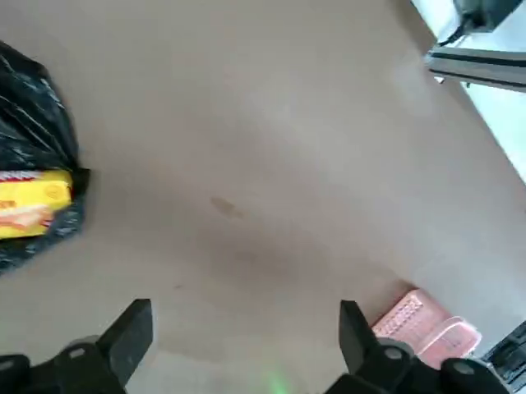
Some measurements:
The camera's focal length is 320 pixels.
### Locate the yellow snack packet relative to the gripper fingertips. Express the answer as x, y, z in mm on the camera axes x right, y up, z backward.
-329, 60, -301

